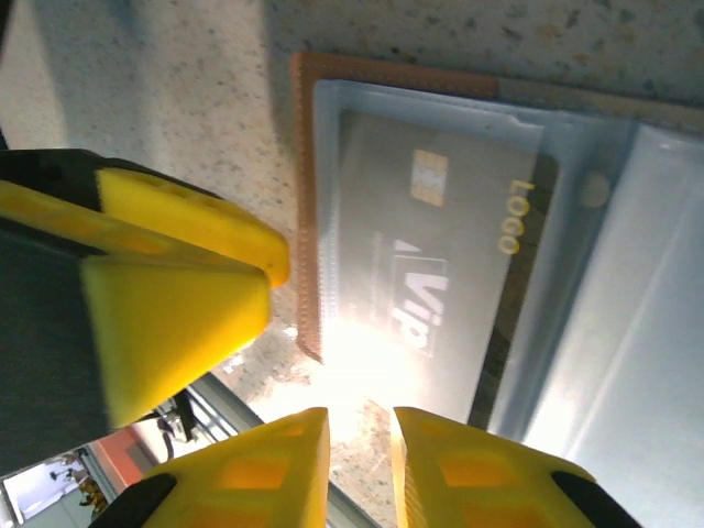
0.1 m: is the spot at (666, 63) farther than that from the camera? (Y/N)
N.
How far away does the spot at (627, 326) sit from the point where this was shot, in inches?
2.9
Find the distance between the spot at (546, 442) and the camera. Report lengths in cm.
9.7
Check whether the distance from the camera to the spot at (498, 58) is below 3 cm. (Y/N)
N.
